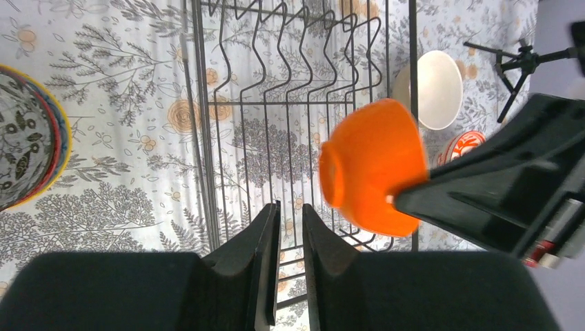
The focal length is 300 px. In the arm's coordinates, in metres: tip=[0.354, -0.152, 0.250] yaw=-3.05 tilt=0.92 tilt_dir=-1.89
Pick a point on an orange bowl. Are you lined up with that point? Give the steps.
Orange bowl: at (372, 163)
Where the gripper would land if lowered straight down: (202, 175)
Error right in the picture ≈ 0.077 m
Error up in the picture ≈ 0.020 m
Picture right, in the arm's axes = (cos(yaw), sin(yaw)) = (cos(-3.05), sin(-3.05)) = (-0.996, -0.091)
Picture up, in the arm's axes = (-sin(yaw), cos(yaw)) = (0.091, -0.996)
Move = error right × picture right + error up × picture up = 0.077 × (-0.996, -0.091) + 0.020 × (0.091, -0.996) = (-0.075, -0.027) m
New position = tip + move = (0.354, -0.152) + (-0.075, -0.027) = (0.279, -0.179) m
Distance to move = √((-0.075)² + (-0.027)²) = 0.080 m
Lined up (within 0.02 m)? 0.080 ≥ 0.02, so no
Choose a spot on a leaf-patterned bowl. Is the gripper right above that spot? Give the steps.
Leaf-patterned bowl: at (27, 129)
Where the gripper would land if lowered straight down: (202, 175)
Error right in the picture ≈ -0.152 m
Error up in the picture ≈ 0.048 m
Picture right, in the arm's axes = (cos(yaw), sin(yaw)) = (cos(-3.05), sin(-3.05)) = (-0.996, -0.091)
Picture up, in the arm's axes = (-sin(yaw), cos(yaw)) = (0.091, -0.996)
Move = error right × picture right + error up × picture up = -0.152 × (-0.996, -0.091) + 0.048 × (0.091, -0.996) = (0.156, -0.034) m
New position = tip + move = (0.354, -0.152) + (0.156, -0.034) = (0.510, -0.186) m
Distance to move = √(0.156² + (-0.034)²) = 0.160 m
Lined up (within 0.02 m)? 0.160 ≥ 0.02, so no
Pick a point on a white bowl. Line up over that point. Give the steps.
White bowl: at (439, 76)
Where the gripper would land if lowered straight down: (202, 175)
Error right in the picture ≈ 0.363 m
Error up in the picture ≈ 0.151 m
Picture right, in the arm's axes = (cos(yaw), sin(yaw)) = (cos(-3.05), sin(-3.05)) = (-0.996, -0.091)
Picture up, in the arm's axes = (-sin(yaw), cos(yaw)) = (0.091, -0.996)
Move = error right × picture right + error up × picture up = 0.363 × (-0.996, -0.091) + 0.151 × (0.091, -0.996) = (-0.348, -0.183) m
New position = tip + move = (0.354, -0.152) + (-0.348, -0.183) = (0.006, -0.335) m
Distance to move = √((-0.348)² + (-0.183)²) = 0.393 m
Lined up before the move (within 0.02 m)? 0.393 ≥ 0.02, so no
